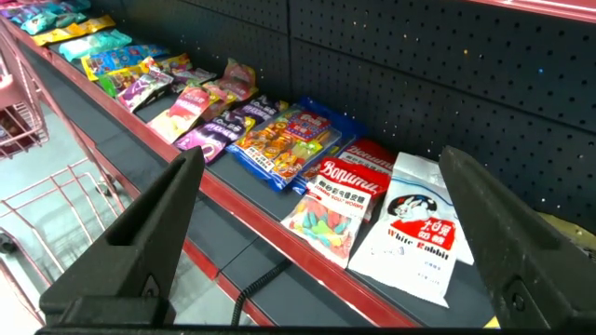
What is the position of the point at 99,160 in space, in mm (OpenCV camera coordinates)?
(-808, -48, 1238)

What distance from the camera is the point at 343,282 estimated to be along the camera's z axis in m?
0.467

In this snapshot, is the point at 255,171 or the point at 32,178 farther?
the point at 32,178

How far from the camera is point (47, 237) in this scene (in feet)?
3.507

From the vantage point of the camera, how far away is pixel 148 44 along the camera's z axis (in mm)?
1083

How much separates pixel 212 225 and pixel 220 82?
17.96 inches

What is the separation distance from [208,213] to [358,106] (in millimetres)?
637

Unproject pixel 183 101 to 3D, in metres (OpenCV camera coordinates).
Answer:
(-0.278, -0.171, 0.743)

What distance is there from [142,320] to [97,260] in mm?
23

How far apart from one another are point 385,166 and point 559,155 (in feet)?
0.851

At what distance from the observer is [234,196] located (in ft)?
1.878

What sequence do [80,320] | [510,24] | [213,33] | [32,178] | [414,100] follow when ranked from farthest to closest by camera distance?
[32,178], [213,33], [414,100], [510,24], [80,320]

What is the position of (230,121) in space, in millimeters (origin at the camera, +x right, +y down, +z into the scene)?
(-157, -117, 710)

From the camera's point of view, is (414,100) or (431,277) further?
(414,100)

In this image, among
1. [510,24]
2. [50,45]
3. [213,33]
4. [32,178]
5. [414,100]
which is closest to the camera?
[510,24]

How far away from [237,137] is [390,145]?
329 millimetres

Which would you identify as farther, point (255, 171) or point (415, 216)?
point (255, 171)

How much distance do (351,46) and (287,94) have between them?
0.240 m

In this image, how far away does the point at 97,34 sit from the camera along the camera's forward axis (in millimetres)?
1046

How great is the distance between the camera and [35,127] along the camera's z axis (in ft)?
1.663

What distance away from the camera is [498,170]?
535 millimetres

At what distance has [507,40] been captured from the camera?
0.425 metres

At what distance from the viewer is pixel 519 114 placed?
46.6cm
